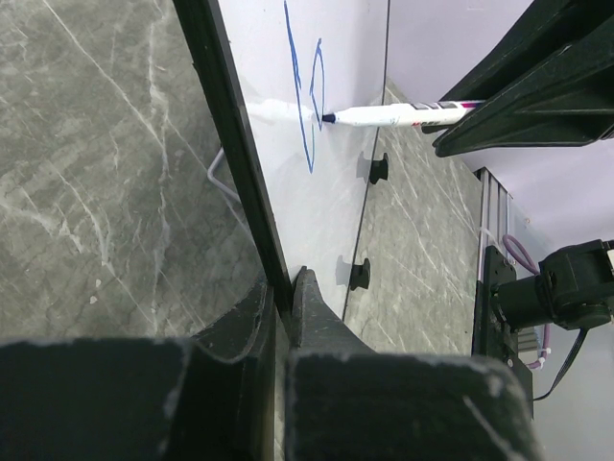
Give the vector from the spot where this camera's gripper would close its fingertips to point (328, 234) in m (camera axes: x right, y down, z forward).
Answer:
(0.017, -0.017, 0.040)

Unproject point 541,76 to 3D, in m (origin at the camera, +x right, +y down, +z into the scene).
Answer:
(0.097, -0.064, 0.153)

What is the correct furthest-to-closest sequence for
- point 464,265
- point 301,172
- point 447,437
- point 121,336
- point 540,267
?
1. point 464,265
2. point 540,267
3. point 121,336
4. point 301,172
5. point 447,437

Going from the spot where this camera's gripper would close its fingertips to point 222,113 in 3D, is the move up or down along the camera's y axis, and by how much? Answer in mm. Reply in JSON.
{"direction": "up", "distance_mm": 43}

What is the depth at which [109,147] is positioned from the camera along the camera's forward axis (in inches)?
10.43

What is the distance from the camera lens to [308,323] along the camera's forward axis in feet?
0.303

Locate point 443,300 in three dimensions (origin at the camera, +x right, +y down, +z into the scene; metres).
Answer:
(0.166, 0.081, 0.451)

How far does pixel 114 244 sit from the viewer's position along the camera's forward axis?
0.243m

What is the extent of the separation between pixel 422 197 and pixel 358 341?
462mm

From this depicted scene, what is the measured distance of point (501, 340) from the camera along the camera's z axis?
18.88 inches

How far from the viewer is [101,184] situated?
25.1 centimetres

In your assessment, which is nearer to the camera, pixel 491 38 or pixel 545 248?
pixel 491 38

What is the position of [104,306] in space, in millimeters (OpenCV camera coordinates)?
(-122, 45, 225)

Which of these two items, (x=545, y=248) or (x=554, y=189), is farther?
(x=545, y=248)

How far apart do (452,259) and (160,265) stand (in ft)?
1.255

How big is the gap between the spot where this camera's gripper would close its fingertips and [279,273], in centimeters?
3.2

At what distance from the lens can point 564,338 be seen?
0.612 meters

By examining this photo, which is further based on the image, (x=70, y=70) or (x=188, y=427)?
(x=70, y=70)

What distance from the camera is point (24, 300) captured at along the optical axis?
20.3 cm

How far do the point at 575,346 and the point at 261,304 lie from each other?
0.420 m

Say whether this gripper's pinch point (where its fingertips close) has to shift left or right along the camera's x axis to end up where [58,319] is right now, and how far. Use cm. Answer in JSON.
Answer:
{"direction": "left", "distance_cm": 13.3}

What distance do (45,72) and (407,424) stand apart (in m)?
0.320

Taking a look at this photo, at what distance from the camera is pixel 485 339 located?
458mm

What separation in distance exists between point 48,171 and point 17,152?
1.9cm

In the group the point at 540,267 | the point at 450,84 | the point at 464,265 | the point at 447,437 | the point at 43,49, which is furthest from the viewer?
the point at 450,84

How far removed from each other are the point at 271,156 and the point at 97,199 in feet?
0.642

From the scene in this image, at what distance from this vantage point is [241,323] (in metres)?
0.091
